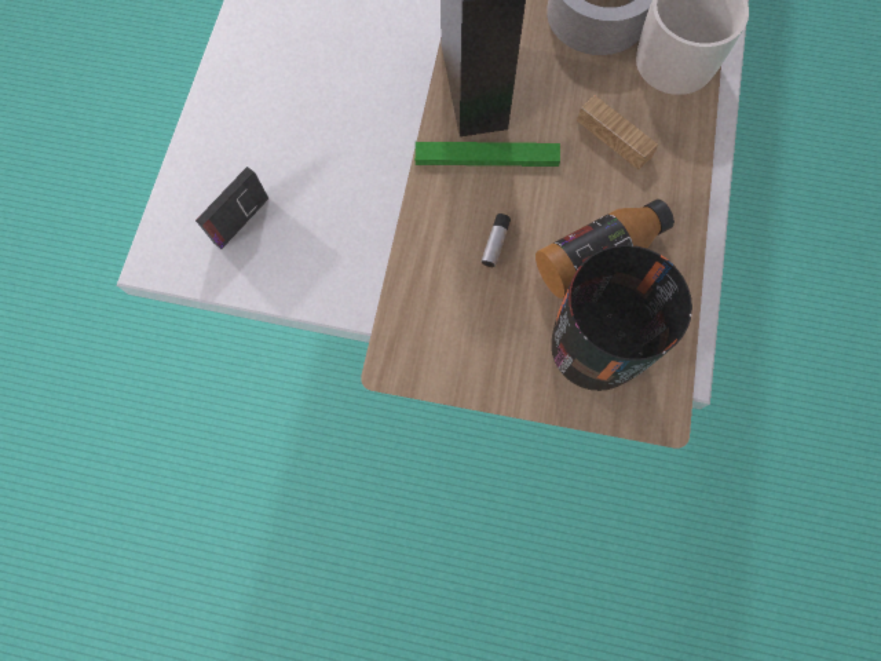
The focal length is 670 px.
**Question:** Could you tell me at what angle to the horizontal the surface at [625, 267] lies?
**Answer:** About 89 degrees.

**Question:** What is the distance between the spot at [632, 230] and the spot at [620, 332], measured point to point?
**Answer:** About 3.5 inches.

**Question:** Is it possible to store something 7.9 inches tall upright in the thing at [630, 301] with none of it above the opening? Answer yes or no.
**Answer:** No.

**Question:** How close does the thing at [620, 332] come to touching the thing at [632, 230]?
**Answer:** About 0.3 inches.

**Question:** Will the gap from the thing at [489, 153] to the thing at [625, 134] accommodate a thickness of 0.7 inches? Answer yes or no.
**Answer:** Yes.

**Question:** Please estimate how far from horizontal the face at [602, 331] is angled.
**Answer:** About 0 degrees.

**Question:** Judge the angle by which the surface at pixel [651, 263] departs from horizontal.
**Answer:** About 90 degrees.

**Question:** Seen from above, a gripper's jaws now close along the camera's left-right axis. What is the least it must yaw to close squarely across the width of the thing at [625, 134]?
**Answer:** About 42 degrees.

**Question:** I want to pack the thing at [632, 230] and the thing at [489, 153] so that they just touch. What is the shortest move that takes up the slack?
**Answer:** About 3.0 inches.

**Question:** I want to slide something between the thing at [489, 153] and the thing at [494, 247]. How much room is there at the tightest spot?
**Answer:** About 2.2 inches.

